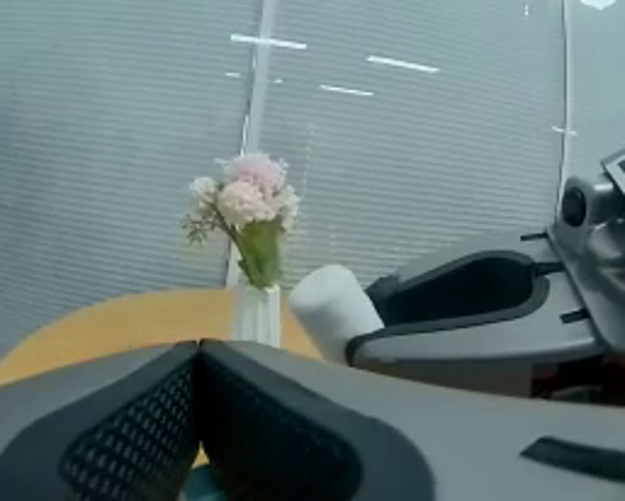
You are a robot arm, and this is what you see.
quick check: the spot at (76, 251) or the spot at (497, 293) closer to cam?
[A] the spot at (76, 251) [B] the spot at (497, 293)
[B]
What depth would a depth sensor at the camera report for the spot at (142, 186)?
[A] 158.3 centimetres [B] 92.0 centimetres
[B]
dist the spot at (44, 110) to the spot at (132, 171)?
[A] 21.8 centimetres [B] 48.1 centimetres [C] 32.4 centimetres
[C]
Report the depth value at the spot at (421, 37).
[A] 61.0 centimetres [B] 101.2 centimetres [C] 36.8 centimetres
[B]
